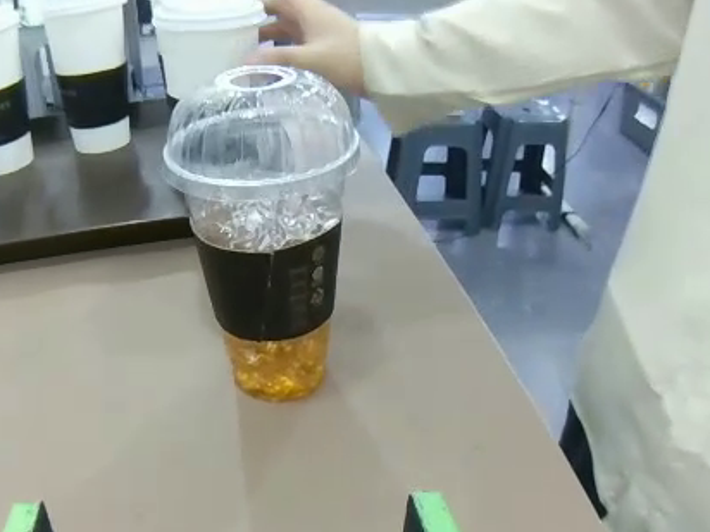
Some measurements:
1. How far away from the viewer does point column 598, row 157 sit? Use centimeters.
281.0 cm.
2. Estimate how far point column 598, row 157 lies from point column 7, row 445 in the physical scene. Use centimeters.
291.8 cm.
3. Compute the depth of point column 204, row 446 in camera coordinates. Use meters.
0.319 m.
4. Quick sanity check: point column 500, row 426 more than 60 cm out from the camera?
No.
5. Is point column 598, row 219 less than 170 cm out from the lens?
No.
